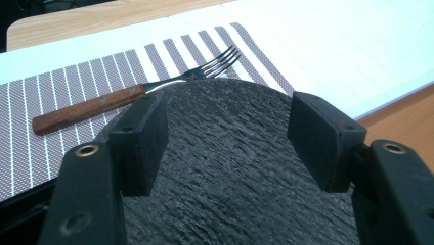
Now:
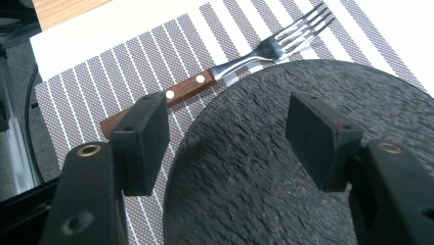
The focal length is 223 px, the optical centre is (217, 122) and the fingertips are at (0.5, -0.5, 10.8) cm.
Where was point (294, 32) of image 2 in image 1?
[214, 65]
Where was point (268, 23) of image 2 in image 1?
[196, 59]
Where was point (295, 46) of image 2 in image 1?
[214, 74]
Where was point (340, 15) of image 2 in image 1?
[247, 53]
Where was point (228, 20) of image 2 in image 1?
[166, 56]
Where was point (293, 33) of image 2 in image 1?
[214, 66]
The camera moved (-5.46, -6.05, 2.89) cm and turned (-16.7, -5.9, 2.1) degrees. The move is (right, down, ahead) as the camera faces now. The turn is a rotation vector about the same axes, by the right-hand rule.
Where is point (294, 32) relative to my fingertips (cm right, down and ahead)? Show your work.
Match in image 1: (214, 65)
Lens distortion: small
Corrected for the turn = (214, 65) rotated by (16.7, 5.9, -2.1) degrees = (235, -13)
Shift in x = 235 - 294 = -59 px
Pixels from centre = 235 - 217 = 18 px
Depth = (focal length * move right - pixels from centre * move ahead) / shift = (223 * (-5.46) - 18 * 2.89) / (-59) = (-1217.58 - 52.02) / (-59) = -1269.6 / (-59) = 21.5 cm
Right of the camera = (x - centre x) * depth / focal length = (294 - 217) * 21.5 / 223 = 7.4 cm
Down from the camera = (y - centre y) * depth / focal length = (32 - 122) * 21.5 / 223 = -8.7 cm
From the fingertips = (right, down, depth) - fingertips = (7.4, -8.7, 21.5) - (0.5, -0.5, 10.8) = (6.9, -8.2, 10.7) cm
Between the fingers? no
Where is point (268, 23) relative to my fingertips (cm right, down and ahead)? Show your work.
Match in image 1: (196, 59)
Lens distortion: small
Corrected for the turn = (196, 59) rotated by (16.7, 5.9, -2.1) degrees = (214, -19)
Shift in x = 214 - 268 = -54 px
Pixels from centre = 214 - 217 = -3 px
Depth = (focal length * move right - pixels from centre * move ahead) / shift = (223 * (-5.46) - (-3) * 2.89) / (-54) = (-1217.58 - (-8.67)) / (-54) = -1208.91 / (-54) = 22.4 cm
Right of the camera = (x - centre x) * depth / focal length = (268 - 217) * 22.4 / 223 = 5.1 cm
Down from the camera = (y - centre y) * depth / focal length = (23 - 122) * 22.4 / 223 = -9.9 cm
From the fingertips = (right, down, depth) - fingertips = (5.1, -9.9, 22.4) - (0.5, -0.5, 10.8) = (4.6, -9.4, 11.6) cm
Between the fingers? no
